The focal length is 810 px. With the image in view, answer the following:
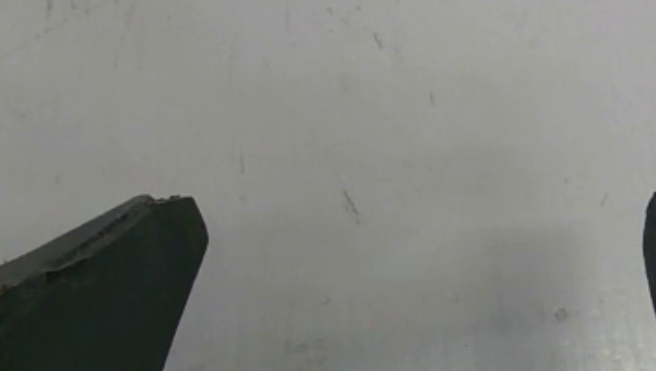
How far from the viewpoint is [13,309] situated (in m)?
0.10

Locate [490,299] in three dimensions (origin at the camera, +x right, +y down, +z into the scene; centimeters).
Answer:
(3.5, 2.4, 17.0)

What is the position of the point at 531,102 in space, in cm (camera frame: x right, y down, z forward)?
(4.6, -1.9, 17.8)

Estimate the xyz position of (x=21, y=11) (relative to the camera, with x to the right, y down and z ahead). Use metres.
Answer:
(-0.070, -0.040, 0.190)

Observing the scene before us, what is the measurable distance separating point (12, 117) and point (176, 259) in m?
0.06

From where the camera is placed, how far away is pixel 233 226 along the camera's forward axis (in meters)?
0.18

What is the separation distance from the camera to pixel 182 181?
0.588ft

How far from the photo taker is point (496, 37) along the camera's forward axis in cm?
18.1

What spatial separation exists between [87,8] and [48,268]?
99mm

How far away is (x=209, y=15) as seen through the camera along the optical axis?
0.612 feet

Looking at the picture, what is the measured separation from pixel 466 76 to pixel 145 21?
75 millimetres

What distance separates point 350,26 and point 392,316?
66 millimetres

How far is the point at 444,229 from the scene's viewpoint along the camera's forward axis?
0.17 meters

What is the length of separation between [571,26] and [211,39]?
8.4 cm

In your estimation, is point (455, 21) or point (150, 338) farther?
point (455, 21)

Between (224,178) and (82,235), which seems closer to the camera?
(82,235)

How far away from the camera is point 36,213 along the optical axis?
181 mm

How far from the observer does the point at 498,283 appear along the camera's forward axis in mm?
170

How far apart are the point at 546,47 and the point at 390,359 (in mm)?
78

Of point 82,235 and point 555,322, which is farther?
point 555,322

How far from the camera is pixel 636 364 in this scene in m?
0.17
